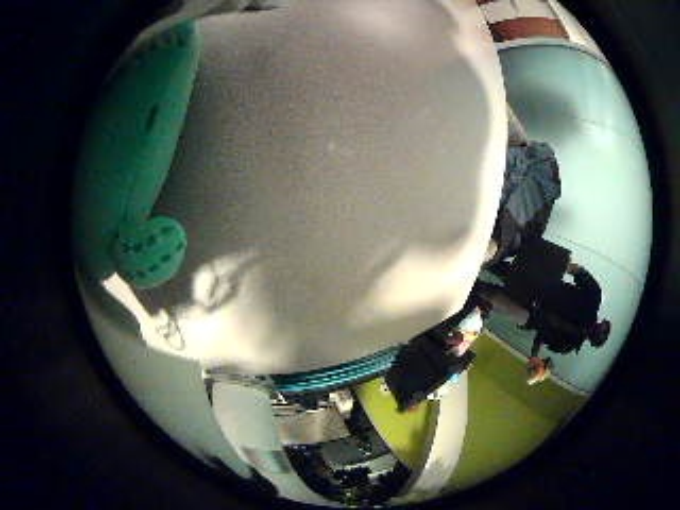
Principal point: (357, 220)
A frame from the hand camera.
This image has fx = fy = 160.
Q: Which is closer: the spot at x=496, y=190, the spot at x=404, y=122? Reply in plain English.
A: Of the spot at x=404, y=122 and the spot at x=496, y=190, the one nearer the lens is the spot at x=404, y=122.
Q: distance from camera to the spot at x=343, y=207? Reply in plain English.
A: From the viewpoint of this photo, the spot at x=343, y=207 is 3.6in away.
Q: Tell me how far into the scene the spot at x=436, y=117 sits, measured from the camera. Reply in plain English.
A: In camera coordinates, the spot at x=436, y=117 has a depth of 4.1in.
Q: How far away from the viewer does the spot at x=296, y=107 sit? Reply in plain English.
A: The depth of the spot at x=296, y=107 is 2.6in.
Q: How far is the spot at x=268, y=270 from where the picture was taken? Reply in plain English.
A: The spot at x=268, y=270 lies at roughly 3.2in from the camera.
Q: In this photo, does the spot at x=249, y=190 lie less than 1.1in from the point the shot was taken from? (Y/N)
A: N.
Q: Estimate the true distance between the spot at x=496, y=190 and the spot at x=404, y=122. Reply in plain English.
A: The straight-line distance between the spot at x=496, y=190 and the spot at x=404, y=122 is 7.0in.
Q: Find the real distance, not the image one, between the spot at x=296, y=107 and the spot at x=343, y=207. Reply in plain English.
A: Between the spot at x=296, y=107 and the spot at x=343, y=207, the distance is 2.3in.
